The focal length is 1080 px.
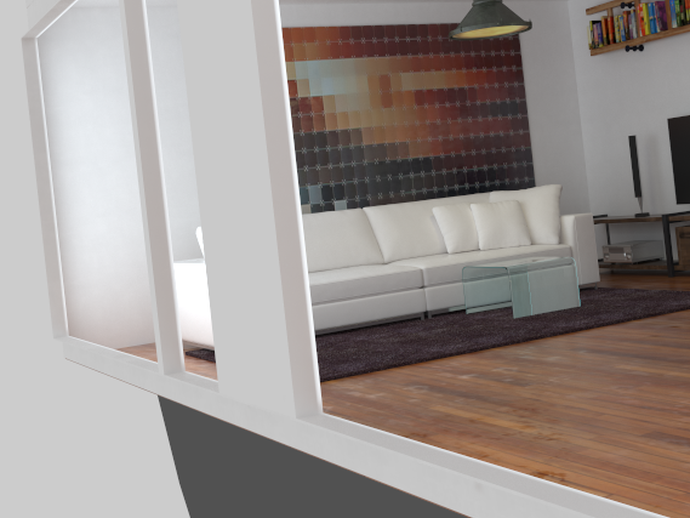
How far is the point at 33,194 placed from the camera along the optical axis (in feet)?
30.1

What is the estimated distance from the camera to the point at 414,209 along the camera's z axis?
323 inches

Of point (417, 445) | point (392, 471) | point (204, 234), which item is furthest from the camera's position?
point (204, 234)

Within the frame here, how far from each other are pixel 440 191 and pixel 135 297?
2774 millimetres

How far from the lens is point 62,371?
894cm

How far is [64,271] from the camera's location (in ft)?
25.5

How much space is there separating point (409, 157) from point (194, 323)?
2.77 meters

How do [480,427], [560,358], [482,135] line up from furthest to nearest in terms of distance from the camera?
[482,135], [560,358], [480,427]

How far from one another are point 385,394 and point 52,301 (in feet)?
11.1

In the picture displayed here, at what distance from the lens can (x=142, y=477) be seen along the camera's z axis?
28.9ft

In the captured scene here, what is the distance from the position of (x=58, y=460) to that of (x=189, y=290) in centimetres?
235

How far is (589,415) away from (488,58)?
579cm

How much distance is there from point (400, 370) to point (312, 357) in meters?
1.80

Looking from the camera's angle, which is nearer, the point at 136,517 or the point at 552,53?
the point at 136,517

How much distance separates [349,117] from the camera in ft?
28.8

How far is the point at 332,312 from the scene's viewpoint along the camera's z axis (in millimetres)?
7132

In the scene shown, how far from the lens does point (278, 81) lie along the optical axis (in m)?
3.81

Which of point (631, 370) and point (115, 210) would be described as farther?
point (115, 210)

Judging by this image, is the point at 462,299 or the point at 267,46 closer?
the point at 267,46

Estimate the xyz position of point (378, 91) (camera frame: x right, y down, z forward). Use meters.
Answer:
(0.28, -1.40, 8.90)

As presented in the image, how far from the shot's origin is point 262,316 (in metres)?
4.02

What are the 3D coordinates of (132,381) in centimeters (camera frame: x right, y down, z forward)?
(-120, 69, 616)

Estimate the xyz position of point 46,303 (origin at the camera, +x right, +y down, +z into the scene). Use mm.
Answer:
(-2476, 368, 9043)
